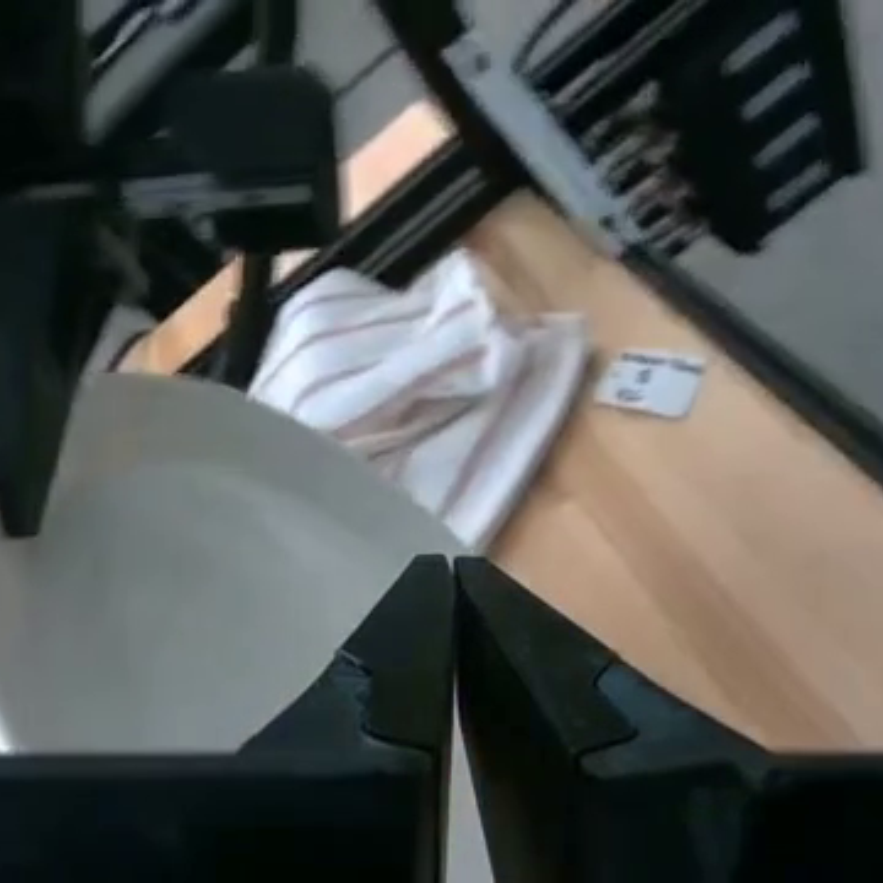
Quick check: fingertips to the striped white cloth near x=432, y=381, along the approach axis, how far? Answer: Looks like 12.2 in.
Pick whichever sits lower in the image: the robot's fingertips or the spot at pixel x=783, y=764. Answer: In the image, the spot at pixel x=783, y=764 appears lower than the robot's fingertips.
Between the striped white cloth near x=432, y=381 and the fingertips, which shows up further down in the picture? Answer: The fingertips are further down in the picture.
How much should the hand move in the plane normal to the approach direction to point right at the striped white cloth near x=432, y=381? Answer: It's 0.6 in to the right and 2.1 in down in the gripper's frame.
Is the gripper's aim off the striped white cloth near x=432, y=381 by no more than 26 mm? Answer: nope
